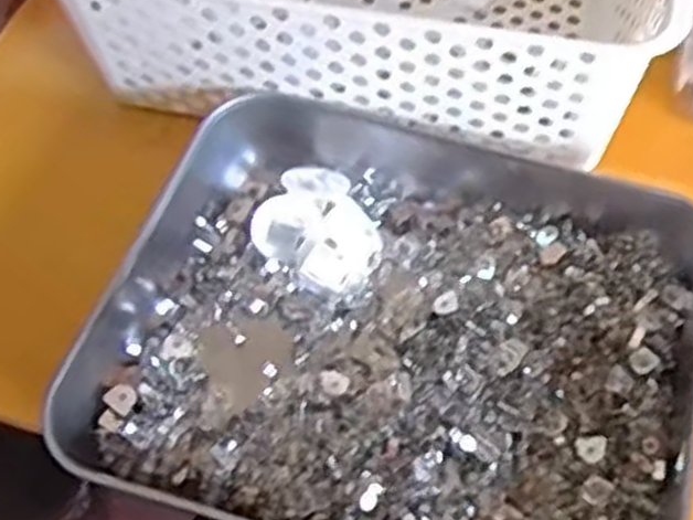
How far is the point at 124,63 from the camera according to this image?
18.39 inches

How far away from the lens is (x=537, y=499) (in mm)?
371

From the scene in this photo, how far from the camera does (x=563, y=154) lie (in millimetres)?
437

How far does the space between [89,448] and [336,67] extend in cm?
19.7

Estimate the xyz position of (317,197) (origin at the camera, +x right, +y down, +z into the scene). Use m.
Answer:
(-0.013, -0.032, 0.441)

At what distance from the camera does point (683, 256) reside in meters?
0.41

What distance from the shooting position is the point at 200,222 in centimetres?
43.8

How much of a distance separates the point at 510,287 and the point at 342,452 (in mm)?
111

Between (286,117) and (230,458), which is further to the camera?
(286,117)

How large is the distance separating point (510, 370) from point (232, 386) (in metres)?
0.13

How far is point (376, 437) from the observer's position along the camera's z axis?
38.7 cm

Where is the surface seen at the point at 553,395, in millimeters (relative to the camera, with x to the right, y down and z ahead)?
(93, 60, 393)

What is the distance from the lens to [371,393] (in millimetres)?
399

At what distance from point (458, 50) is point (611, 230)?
4.77 inches

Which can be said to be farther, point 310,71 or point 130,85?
point 130,85

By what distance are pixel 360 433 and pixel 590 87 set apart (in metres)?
0.19

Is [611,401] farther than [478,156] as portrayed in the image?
No

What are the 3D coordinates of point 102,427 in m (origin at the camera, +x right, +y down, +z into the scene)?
(-0.100, 0.069, 0.391)

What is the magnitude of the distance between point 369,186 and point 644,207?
0.461 ft

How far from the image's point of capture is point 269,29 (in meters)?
0.40

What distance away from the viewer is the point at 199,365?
1.374 ft
